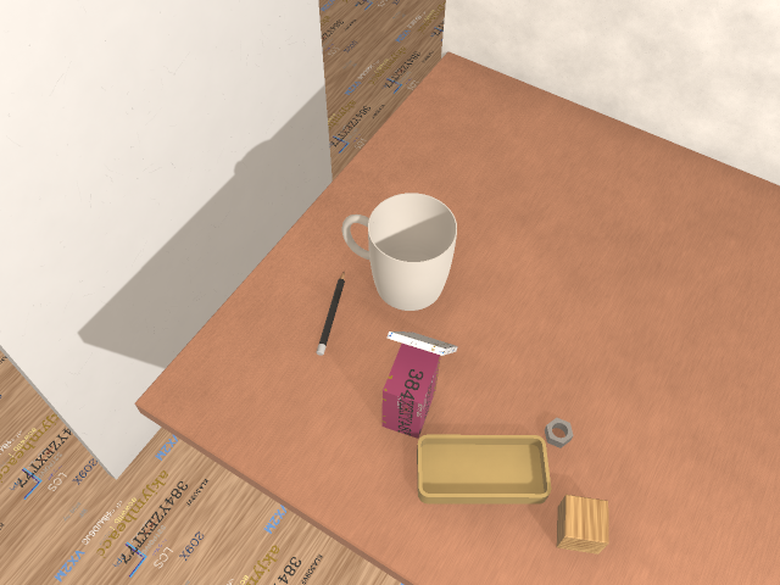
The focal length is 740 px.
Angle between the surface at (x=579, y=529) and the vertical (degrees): 90
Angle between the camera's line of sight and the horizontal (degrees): 56
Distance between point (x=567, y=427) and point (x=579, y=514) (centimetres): 10.5
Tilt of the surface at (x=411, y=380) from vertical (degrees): 90
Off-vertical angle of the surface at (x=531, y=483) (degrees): 90
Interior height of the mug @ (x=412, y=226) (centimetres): 10.0
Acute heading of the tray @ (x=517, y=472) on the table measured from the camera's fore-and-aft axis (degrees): 89
